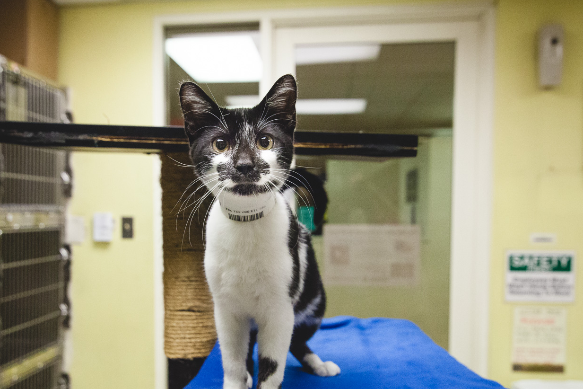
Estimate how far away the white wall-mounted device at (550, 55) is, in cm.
170.7
